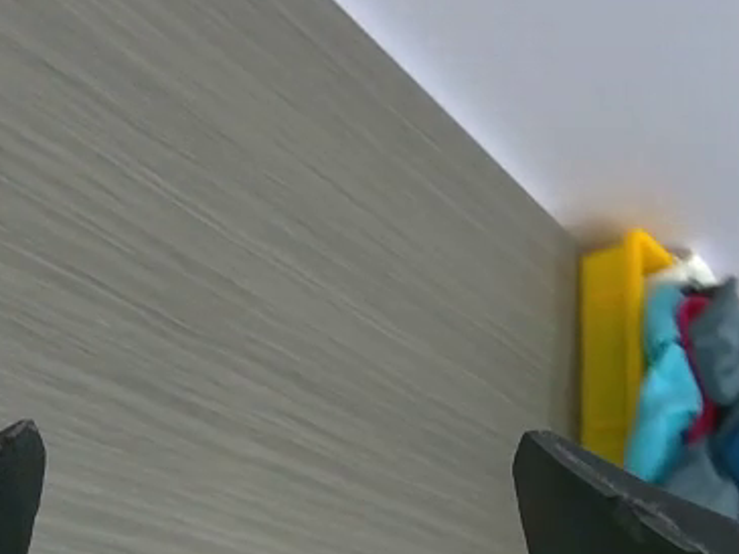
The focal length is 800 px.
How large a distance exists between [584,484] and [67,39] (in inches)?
14.21

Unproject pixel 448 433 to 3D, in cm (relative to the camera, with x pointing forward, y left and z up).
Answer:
(56.9, -5.6, -11.3)

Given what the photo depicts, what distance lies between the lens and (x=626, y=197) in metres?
0.763

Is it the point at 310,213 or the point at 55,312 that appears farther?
the point at 310,213

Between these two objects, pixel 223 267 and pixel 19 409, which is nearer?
pixel 19 409

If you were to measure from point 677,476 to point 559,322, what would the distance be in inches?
6.70

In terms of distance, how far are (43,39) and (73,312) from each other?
0.441ft

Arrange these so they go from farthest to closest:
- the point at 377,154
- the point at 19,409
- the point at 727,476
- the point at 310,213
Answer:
the point at 727,476 → the point at 377,154 → the point at 310,213 → the point at 19,409

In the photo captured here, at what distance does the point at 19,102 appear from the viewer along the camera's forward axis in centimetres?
36.3

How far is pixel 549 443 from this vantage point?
0.133 m

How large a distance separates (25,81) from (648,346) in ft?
1.768

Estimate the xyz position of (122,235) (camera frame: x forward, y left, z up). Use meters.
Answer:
(0.391, 0.123, 0.020)

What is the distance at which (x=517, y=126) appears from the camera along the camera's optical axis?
2.274 ft

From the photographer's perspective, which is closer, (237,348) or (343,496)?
(237,348)

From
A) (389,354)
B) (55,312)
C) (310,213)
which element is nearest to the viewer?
(55,312)

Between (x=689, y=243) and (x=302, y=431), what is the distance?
0.520 m

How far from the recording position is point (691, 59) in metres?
0.611

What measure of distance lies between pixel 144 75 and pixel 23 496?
334 millimetres

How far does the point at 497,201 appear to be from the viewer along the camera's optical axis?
69.2cm

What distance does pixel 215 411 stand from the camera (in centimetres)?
41.2

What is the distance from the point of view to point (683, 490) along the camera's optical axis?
62.0cm

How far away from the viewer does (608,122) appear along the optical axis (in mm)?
677

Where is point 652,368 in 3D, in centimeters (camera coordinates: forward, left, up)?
(67.7, -23.4, -7.8)
